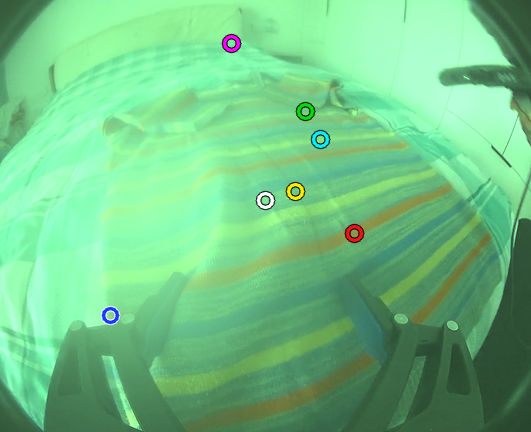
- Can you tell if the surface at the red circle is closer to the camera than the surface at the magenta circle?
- Yes
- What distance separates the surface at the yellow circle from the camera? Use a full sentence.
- In camera coordinates, the surface at the yellow circle has a depth of 14.3 centimeters.
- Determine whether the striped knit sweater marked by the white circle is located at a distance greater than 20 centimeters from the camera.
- No
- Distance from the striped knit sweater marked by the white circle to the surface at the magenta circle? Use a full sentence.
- Measured point to point, the surface at the magenta circle and the striped knit sweater marked by the white circle are 156.2 centimeters apart.
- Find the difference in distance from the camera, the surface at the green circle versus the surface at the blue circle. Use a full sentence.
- From the viewpoint, the surface at the green circle is farther than the surface at the blue circle by approximately 17.5 centimeters.
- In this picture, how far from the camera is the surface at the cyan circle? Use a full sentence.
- In camera coordinates, the surface at the cyan circle has a depth of 19.8 centimeters.
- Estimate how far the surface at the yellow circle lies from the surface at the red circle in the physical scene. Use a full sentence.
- The surface at the yellow circle lies at a distance from the surface at the red circle of about 5.0 centimeters.
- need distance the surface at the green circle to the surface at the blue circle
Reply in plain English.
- Straight-line distance, the surface at the green circle to the surface at the blue circle: 30.4 centimeters.
